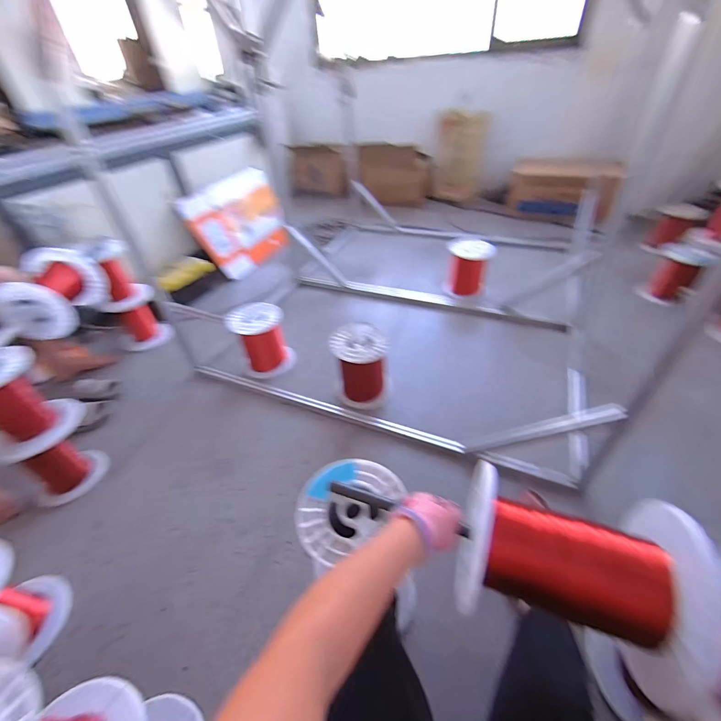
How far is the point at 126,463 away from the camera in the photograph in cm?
114.2

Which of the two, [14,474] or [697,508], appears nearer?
[14,474]

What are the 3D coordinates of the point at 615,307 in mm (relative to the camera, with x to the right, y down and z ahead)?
(1001, -209, 1345)

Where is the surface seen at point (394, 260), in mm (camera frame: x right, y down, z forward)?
(214, -627, 2149)

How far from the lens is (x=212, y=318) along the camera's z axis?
4.685 ft

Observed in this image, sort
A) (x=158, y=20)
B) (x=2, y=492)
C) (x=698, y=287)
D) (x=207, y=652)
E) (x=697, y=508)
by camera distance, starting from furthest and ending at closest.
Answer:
(x=158, y=20)
(x=698, y=287)
(x=697, y=508)
(x=2, y=492)
(x=207, y=652)

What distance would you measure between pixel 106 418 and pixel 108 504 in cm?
41.1

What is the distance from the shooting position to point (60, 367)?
1358 millimetres

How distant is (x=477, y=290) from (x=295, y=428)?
3.684 feet

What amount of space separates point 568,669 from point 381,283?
1918 millimetres

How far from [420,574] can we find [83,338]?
174.6 cm

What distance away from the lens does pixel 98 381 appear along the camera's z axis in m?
1.33

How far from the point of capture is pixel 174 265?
1.83 m

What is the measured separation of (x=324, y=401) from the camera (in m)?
1.27

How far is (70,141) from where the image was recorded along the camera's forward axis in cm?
134.7

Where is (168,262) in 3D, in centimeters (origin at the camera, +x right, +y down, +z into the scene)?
(-102.3, -52.4, 183.2)

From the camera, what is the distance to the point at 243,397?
4.261 ft

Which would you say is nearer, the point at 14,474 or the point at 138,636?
the point at 138,636

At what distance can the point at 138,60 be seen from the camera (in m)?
1.85

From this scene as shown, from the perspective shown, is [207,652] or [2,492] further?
[2,492]

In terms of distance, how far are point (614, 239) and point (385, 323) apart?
1.03m

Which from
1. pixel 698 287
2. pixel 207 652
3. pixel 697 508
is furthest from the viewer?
pixel 698 287

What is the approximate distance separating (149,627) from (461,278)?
5.486 ft
